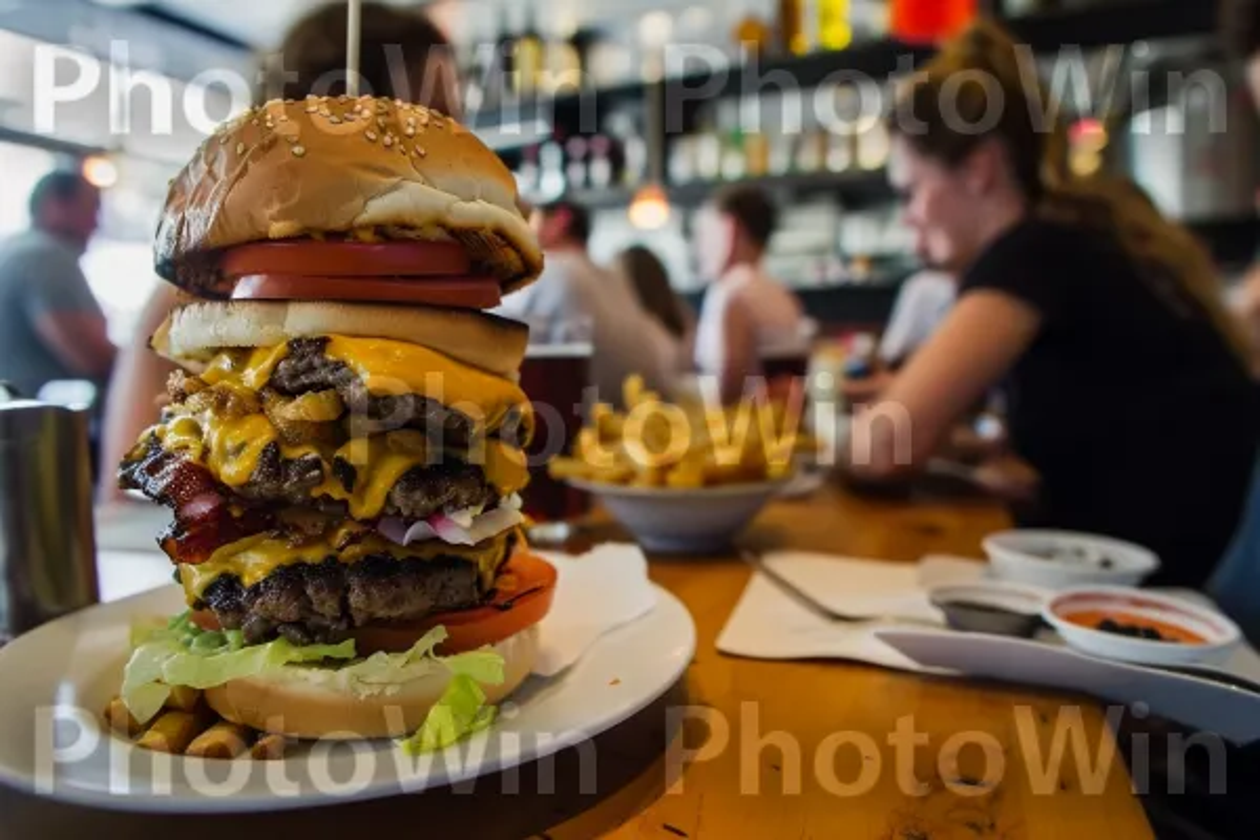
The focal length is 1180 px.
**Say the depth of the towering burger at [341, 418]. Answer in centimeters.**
38 centimeters.

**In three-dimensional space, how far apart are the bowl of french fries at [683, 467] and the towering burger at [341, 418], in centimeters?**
28 centimeters.

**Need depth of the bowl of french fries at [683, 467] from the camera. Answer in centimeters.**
63 centimeters.

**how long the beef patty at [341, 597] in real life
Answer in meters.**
0.10 meters.

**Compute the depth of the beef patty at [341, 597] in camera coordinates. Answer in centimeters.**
38 centimeters.

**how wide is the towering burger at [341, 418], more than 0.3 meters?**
No.

